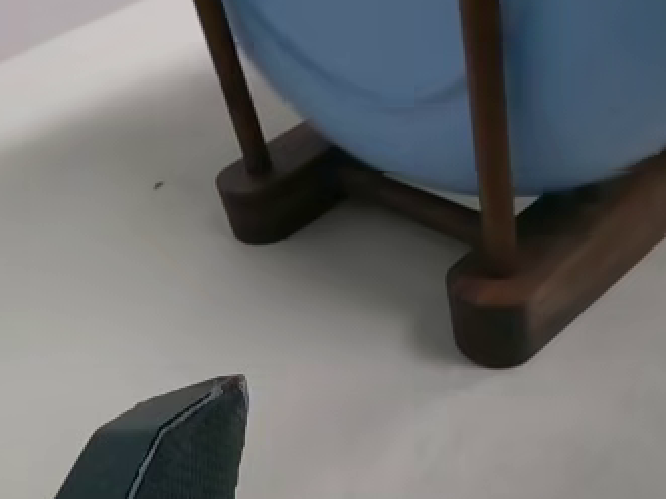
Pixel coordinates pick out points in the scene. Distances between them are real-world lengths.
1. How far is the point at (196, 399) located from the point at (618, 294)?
15.2 cm
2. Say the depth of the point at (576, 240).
19.5 cm
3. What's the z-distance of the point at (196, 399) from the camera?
9.0 cm
